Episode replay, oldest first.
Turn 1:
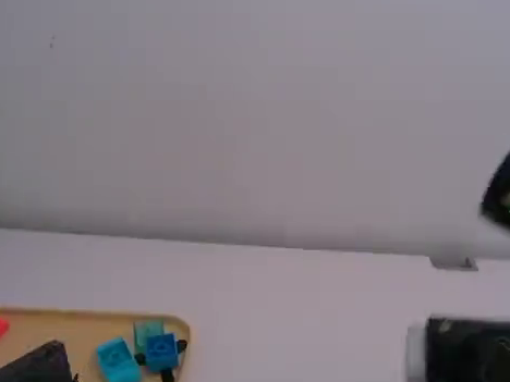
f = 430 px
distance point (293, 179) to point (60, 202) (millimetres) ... 369
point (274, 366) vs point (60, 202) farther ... point (60, 202)
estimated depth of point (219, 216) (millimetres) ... 665
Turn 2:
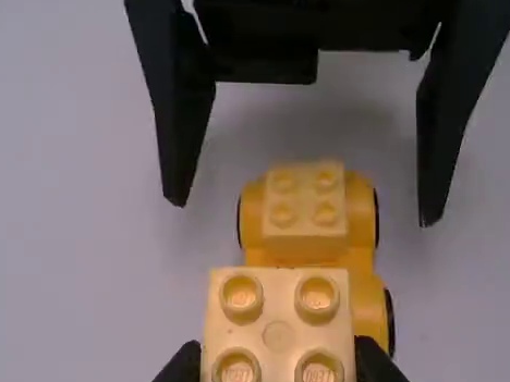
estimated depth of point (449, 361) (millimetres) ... 154
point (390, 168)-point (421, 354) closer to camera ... point (421, 354)
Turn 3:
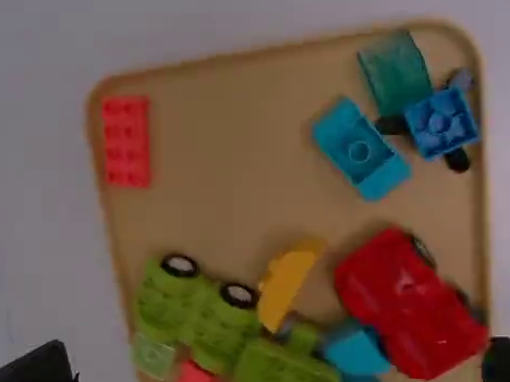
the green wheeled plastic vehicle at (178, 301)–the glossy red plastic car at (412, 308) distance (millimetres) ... 162
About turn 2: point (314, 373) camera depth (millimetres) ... 83
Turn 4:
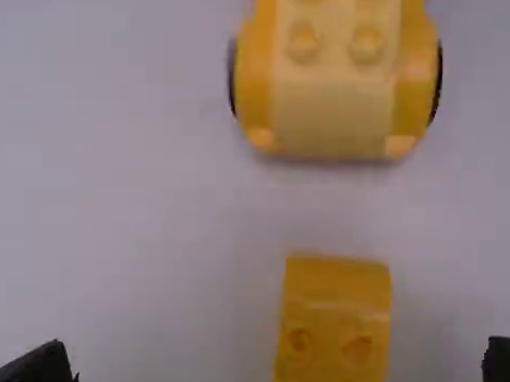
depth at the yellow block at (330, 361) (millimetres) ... 115
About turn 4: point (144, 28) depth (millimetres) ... 165
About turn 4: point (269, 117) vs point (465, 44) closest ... point (269, 117)
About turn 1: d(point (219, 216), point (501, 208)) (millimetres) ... 500
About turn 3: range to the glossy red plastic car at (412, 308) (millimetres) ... 255
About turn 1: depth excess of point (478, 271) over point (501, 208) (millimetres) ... 402
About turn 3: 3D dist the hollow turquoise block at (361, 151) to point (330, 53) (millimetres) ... 67
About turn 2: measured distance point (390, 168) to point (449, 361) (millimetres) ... 99
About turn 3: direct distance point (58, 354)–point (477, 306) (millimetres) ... 262
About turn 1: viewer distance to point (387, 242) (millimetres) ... 657
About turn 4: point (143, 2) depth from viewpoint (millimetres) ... 167
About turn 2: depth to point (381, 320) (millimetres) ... 138
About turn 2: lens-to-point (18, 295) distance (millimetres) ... 203
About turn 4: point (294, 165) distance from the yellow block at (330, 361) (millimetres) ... 66
